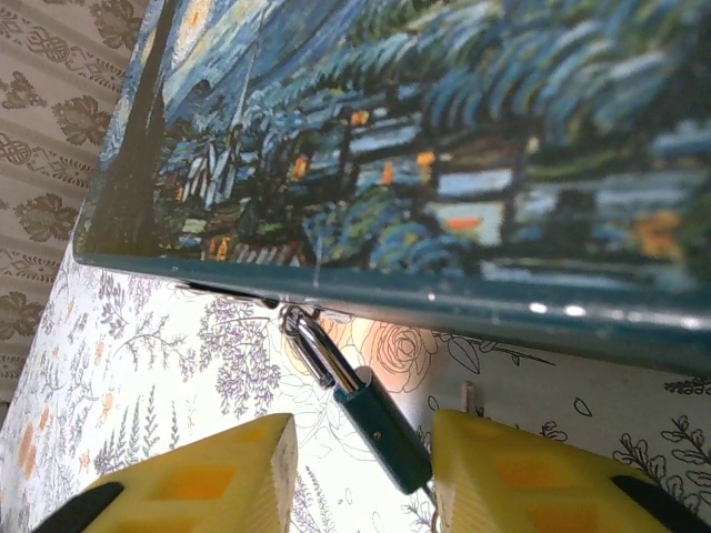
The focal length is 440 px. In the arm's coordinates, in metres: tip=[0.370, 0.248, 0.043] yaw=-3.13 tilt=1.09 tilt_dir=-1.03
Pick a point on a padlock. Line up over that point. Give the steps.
Padlock: at (383, 428)
Where the gripper would land: (364, 431)
Offset right in the picture ≈ 0.004 m
Offset up in the picture ≈ 0.001 m
Picture right, in the arm's axes = (cos(yaw), sin(yaw)) = (cos(-3.13), sin(-3.13)) = (-1.000, -0.012)
Picture up, in the arm's axes = (-sin(yaw), cos(yaw)) = (0.012, -1.000)
Move = offset right × picture right + offset up × picture up = 0.004 × (-1.000, -0.012) + 0.001 × (0.012, -1.000) = (-0.004, -0.001) m
New position = tip + move = (0.370, 0.248) + (-0.004, -0.001) = (0.366, 0.247) m
Length of the move = √((-0.004)² + (-0.001)²) = 0.004 m
Lined up to begin with (within 0.02 m)? 0.004 < 0.02, so yes
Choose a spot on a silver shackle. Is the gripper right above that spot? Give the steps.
Silver shackle: at (318, 349)
Where the gripper would land: (364, 431)
Offset right in the picture ≈ -0.001 m
Offset up in the picture ≈ 0.016 m
Picture right, in the arm's axes = (cos(yaw), sin(yaw)) = (cos(-3.13), sin(-3.13)) = (-1.000, -0.012)
Picture up, in the arm's axes = (-sin(yaw), cos(yaw)) = (0.012, -1.000)
Move = offset right × picture right + offset up × picture up = -0.001 × (-1.000, -0.012) + 0.016 × (0.012, -1.000) = (0.001, -0.016) m
New position = tip + move = (0.370, 0.248) + (0.001, -0.016) = (0.371, 0.232) m
Length of the move = √(0.001² + (-0.016)²) = 0.016 m
Lined up (within 0.02 m)? 0.016 < 0.02, so yes
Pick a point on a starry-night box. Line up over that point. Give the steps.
Starry-night box: at (444, 133)
Where the gripper would land: (364, 431)
Offset right in the picture ≈ 0.054 m
Offset up in the picture ≈ 0.018 m
Picture right, in the arm's axes = (cos(yaw), sin(yaw)) = (cos(-3.13), sin(-3.13)) = (-1.000, -0.012)
Picture up, in the arm's axes = (-sin(yaw), cos(yaw)) = (0.012, -1.000)
Move = offset right × picture right + offset up × picture up = 0.054 × (-1.000, -0.012) + 0.018 × (0.012, -1.000) = (-0.054, -0.019) m
New position = tip + move = (0.370, 0.248) + (-0.054, -0.019) = (0.316, 0.229) m
Length of the move = √((-0.054)² + (-0.019)²) = 0.057 m
Lined up to begin with (within 0.02 m)? 0.057 ≥ 0.02, so no
